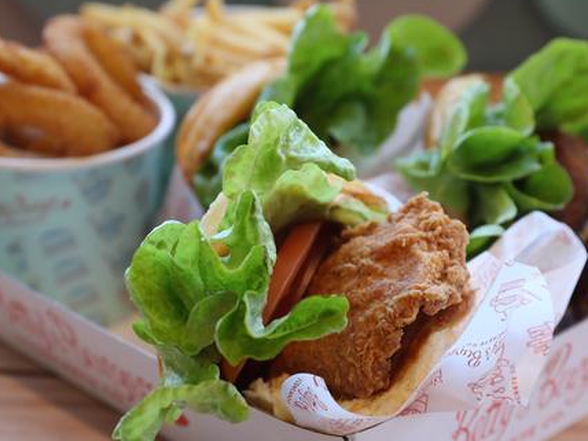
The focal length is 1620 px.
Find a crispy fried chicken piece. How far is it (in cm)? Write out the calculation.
Location: (383, 296)
Opposite edges: (323, 377), (444, 213)
Apparent size = sqrt((444 - 323)^2 + (377 - 213)^2) = 204 px
Actual size ≈ 6.6 cm
Depth = focal length * actual size / apparent size = 1620 * 6.6 / 204 = 52.4 cm
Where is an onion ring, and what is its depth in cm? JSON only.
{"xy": [32, 113], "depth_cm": 65.9}
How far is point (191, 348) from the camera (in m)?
0.516
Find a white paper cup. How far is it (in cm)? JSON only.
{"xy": [55, 212], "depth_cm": 66.3}
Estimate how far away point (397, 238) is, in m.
0.537
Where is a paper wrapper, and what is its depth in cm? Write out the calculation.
Location: (488, 337)
Opposite edges: (326, 433), (584, 257)
Apparent size = sqrt((584 - 326)^2 + (433 - 257)^2) = 312 px
Actual size ≈ 10.1 cm
Depth = focal length * actual size / apparent size = 1620 * 10.1 / 312 = 52.4 cm
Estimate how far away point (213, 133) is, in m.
0.655
